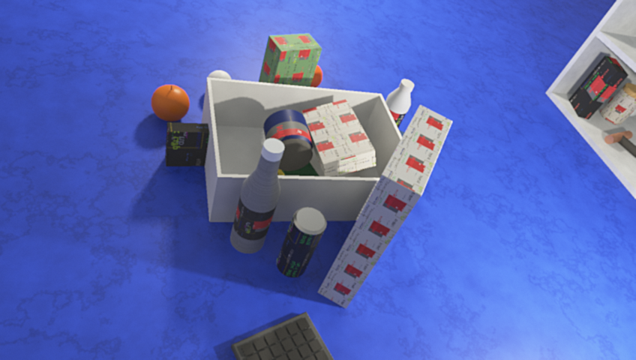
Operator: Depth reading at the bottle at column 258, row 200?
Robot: The camera is 70.0 cm from the bottle at column 258, row 200.
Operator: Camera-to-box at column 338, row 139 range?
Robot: Around 88.9 cm.
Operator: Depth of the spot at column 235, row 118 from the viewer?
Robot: Looks like 98.6 cm.
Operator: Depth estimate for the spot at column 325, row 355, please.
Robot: The camera is 69.7 cm from the spot at column 325, row 355.
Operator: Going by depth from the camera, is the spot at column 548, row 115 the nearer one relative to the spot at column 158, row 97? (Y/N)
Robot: N
